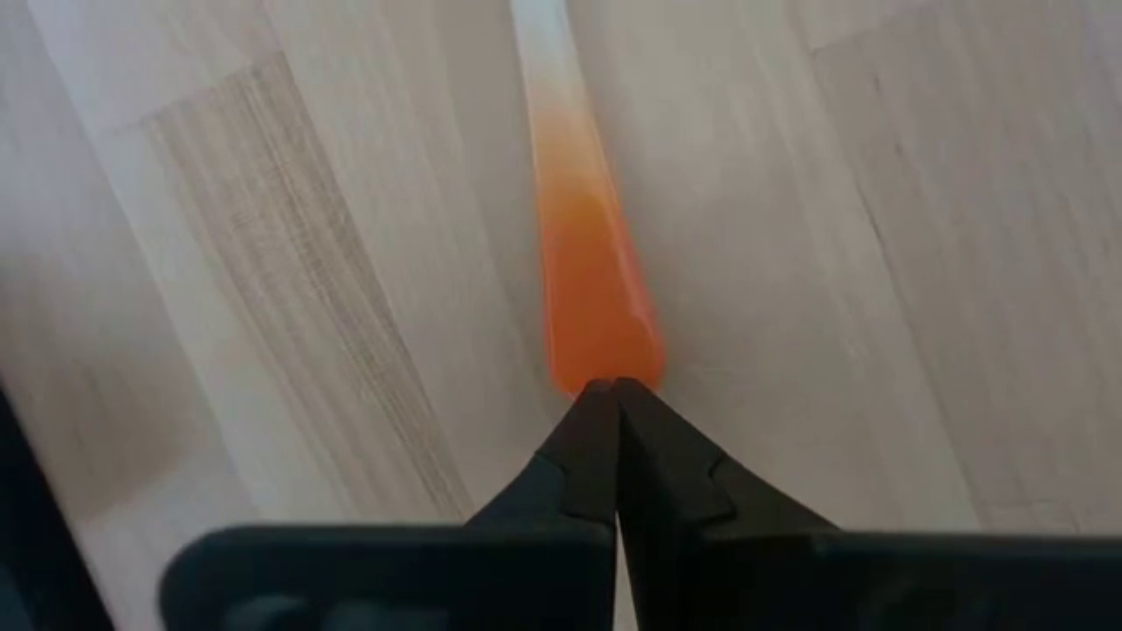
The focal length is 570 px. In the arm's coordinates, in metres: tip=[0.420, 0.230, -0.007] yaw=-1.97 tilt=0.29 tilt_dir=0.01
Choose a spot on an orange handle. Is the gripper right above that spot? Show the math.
Orange handle: pixel (605, 342)
Where the gripper would land: (614, 411)
Offset right in the picture ≈ -0.002 m
Offset up in the picture ≈ 0.014 m
Picture right, in the arm's axes = (cos(yaw), sin(yaw)) = (cos(-1.97), sin(-1.97)) = (-0.389, -0.921)
Picture up, in the arm's axes = (-sin(yaw), cos(yaw)) = (0.921, -0.389)
Move = offset right × picture right + offset up × picture up = -0.002 × (-0.389, -0.921) + 0.014 × (0.921, -0.389) = (0.014, -0.004) m
Goal = tip + move = (0.420, 0.230) + (0.014, -0.004) = (0.434, 0.226) m
Length of the move = √(0.014² + (-0.004)²) = 0.015 m
Lined up (within 0.02 m)? 0.015 < 0.02, so yes
